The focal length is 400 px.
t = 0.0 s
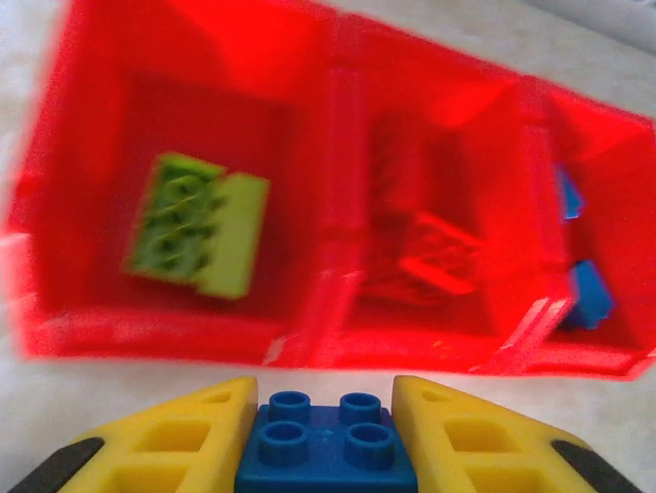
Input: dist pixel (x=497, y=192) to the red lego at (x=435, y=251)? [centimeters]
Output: 5.6
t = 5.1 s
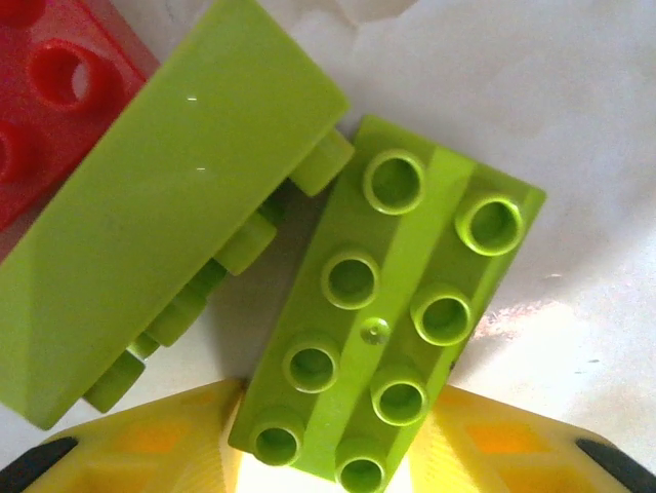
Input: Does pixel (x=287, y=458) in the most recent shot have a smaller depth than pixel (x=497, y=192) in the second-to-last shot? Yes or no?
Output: Yes
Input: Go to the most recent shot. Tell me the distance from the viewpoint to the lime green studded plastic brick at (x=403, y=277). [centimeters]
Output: 6.9
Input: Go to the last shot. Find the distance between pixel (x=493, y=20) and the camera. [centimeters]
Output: 7.3
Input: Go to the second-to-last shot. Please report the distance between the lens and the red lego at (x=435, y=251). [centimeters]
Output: 23.1
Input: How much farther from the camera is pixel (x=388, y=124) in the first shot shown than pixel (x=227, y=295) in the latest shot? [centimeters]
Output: 17.7
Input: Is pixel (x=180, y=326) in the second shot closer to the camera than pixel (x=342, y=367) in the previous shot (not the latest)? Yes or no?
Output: Yes
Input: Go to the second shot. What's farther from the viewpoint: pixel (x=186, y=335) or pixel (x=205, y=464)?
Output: pixel (x=186, y=335)
